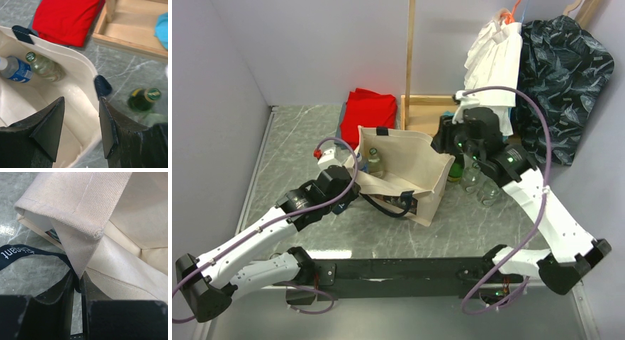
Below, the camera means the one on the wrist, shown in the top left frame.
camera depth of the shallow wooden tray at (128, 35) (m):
0.488
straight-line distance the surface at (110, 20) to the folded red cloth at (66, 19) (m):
0.160
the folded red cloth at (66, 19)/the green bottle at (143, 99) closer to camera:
green bottle
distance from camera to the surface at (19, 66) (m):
0.361
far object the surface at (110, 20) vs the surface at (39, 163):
surface at (110, 20)
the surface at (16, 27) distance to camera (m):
0.256
